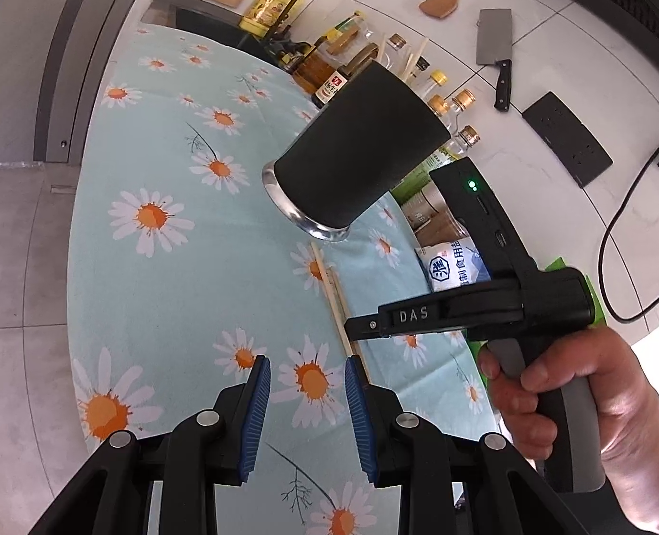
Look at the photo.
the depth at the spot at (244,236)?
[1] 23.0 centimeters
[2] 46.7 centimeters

[1] 23.0 centimeters

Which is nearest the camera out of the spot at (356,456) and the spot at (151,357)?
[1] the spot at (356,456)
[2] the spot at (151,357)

[2] the spot at (151,357)

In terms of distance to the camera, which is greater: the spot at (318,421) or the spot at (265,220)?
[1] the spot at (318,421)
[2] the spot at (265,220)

[2] the spot at (265,220)

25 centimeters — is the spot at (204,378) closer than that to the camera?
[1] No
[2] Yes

[2] Yes

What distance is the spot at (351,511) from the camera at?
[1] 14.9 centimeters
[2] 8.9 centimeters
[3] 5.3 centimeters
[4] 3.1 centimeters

[1] 14.9 centimeters

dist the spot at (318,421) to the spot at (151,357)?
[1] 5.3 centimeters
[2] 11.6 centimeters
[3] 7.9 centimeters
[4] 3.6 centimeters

[2] 11.6 centimeters

